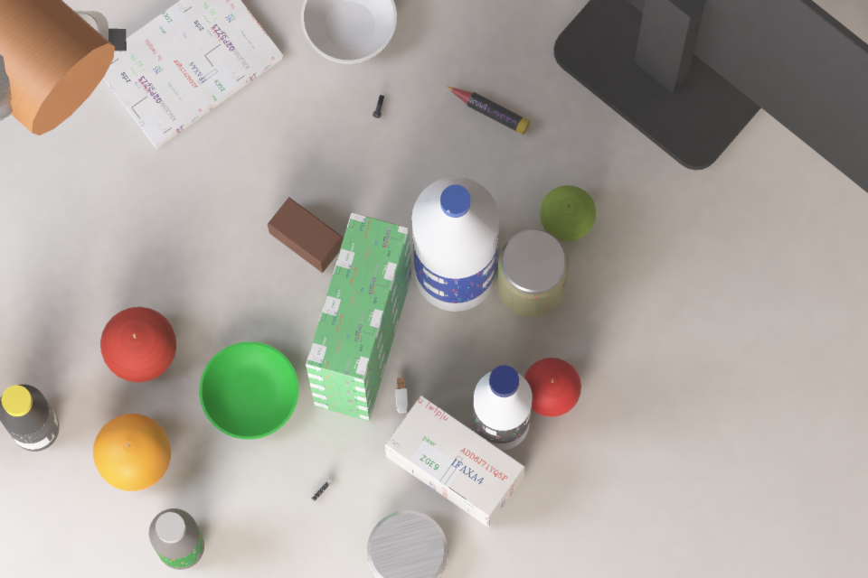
1. What distance is there between the bottle at 502,407 and the can at 407,546? Use cm.
21 centimetres
2. How long would a straight line from the point at 221,295 to the box at 360,316 be? Use cm.
28 centimetres
3. What's the range from the camera to the bottle at 502,407? Use cm.
335 centimetres
4. is the camera less than 210 centimetres away from the plug at 401,396
True or false?
false
5. If I'm looking through this camera, how far away is the point at 99,93? Use cm.
361 centimetres
6. Please tell me the depth of the can at 407,546 as seen from the camera. Use cm.
346 centimetres
